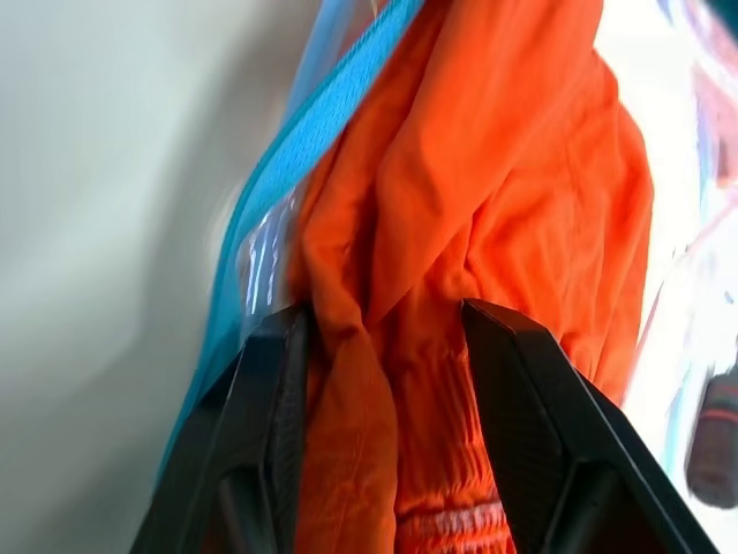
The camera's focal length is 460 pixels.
Which one's further back, the surface at (534, 195) or the surface at (30, 326)?
=> The surface at (534, 195).
How far does the blue zipper at (334, 114) sit from the surface at (534, 195), in mm?
=> Roughly 62mm.
How much distance lies between the surface at (137, 188) and the surface at (356, 176), point to point, in mm?
=> Roughly 45mm.
The surface at (341, 358) to the surface at (537, 129), how far, in mm?
=> Roughly 70mm.
How far off is the blue zipper at (334, 114) from whoever took this picture, in mm?
=> Roughly 86mm.
